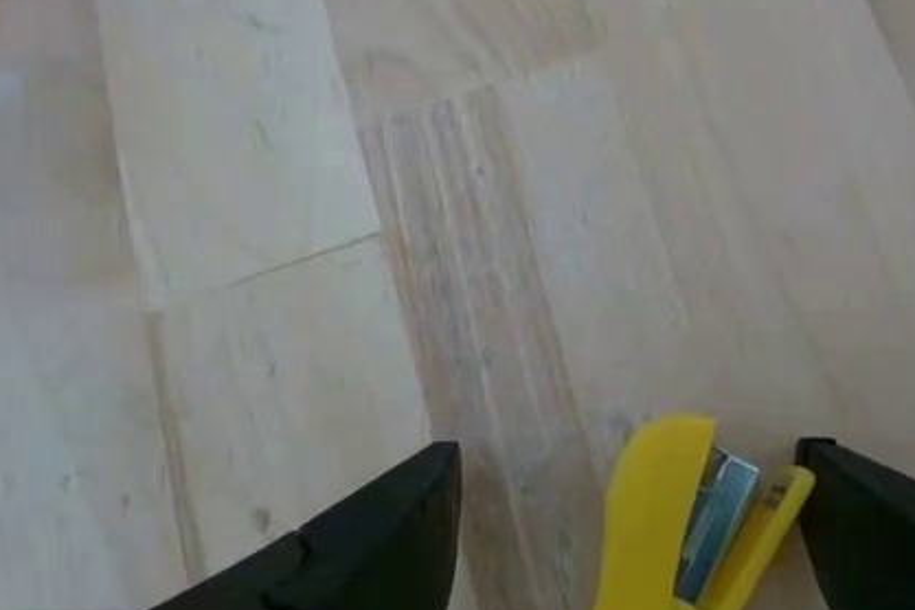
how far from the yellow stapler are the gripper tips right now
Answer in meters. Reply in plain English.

Right now, the yellow stapler is 0.023 m from the gripper tips.

